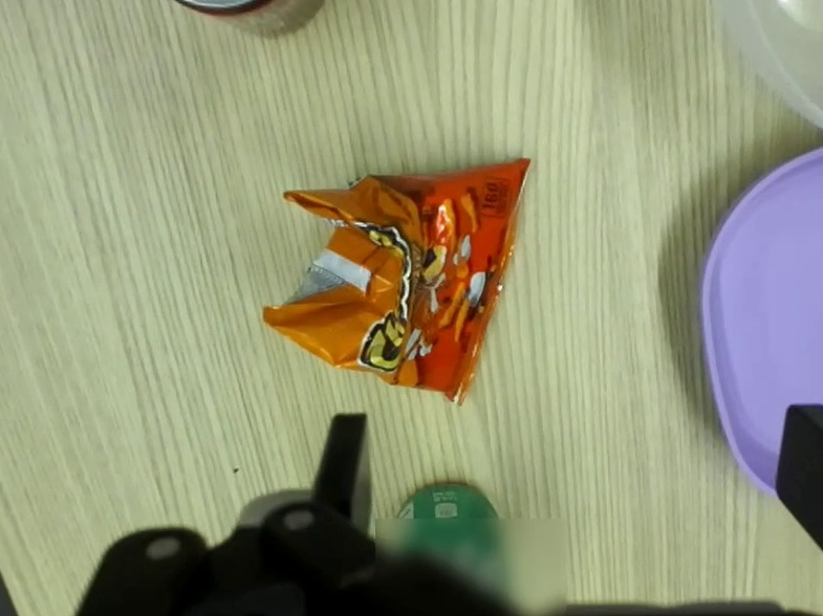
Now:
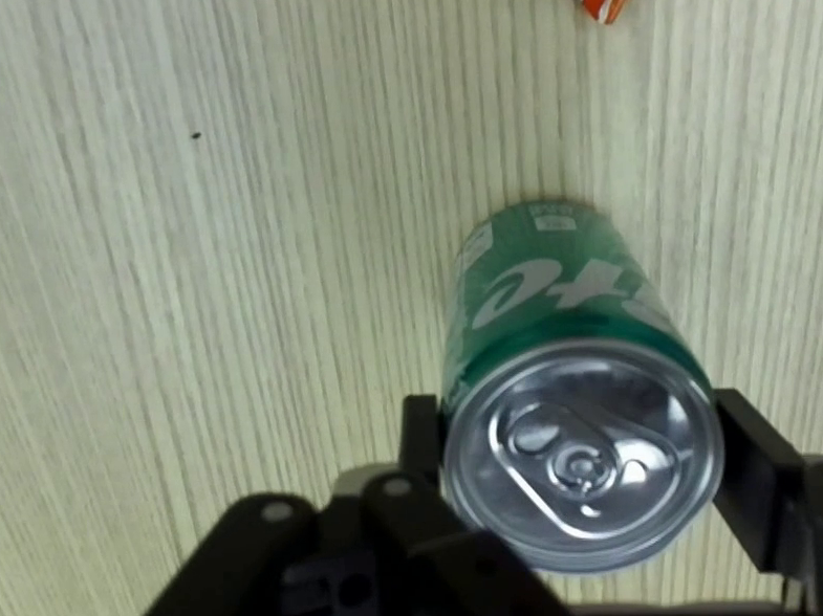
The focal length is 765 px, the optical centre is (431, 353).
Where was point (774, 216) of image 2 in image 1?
[569, 482]
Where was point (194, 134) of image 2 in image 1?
[235, 469]
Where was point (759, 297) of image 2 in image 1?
[569, 525]
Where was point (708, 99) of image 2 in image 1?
[521, 428]
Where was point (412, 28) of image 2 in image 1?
[355, 408]
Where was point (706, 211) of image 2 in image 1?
[530, 483]
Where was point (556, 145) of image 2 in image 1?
[441, 457]
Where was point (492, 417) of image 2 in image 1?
out of view
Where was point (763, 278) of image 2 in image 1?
[570, 515]
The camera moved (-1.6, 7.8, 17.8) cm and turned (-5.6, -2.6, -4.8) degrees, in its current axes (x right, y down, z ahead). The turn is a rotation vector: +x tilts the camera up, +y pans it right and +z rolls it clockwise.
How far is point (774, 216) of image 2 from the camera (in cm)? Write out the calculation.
Match in image 1: (569, 482)
Lens distortion: small
Corrected for the turn = (569, 482) rotated by (5.6, 2.6, 4.8) degrees = (595, 419)
Disparity in y = 419 - 216 = 203 px
Pixels from centre = 419 - 353 = 66 px
Depth = (focal length * move down - pixels from centre * move ahead) / disparity = (765 * 7.8 - 66 * 17.8) / 203 = (5967 - 1174.8) / 203 = 4792.2 / 203 = 23.6 cm
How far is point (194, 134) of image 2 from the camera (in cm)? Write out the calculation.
Match in image 1: (235, 469)
Lens distortion: small
Corrected for the turn = (235, 469) rotated by (5.6, 2.6, 4.8) degrees = (267, 378)
Disparity in y = 378 - 134 = 244 px
Pixels from centre = 378 - 353 = 25 px
Depth = (focal length * move down - pixels from centre * move ahead) / disparity = (765 * 7.8 - 25 * 17.8) / 244 = (5967 - 445) / 244 = 5522 / 244 = 22.6 cm
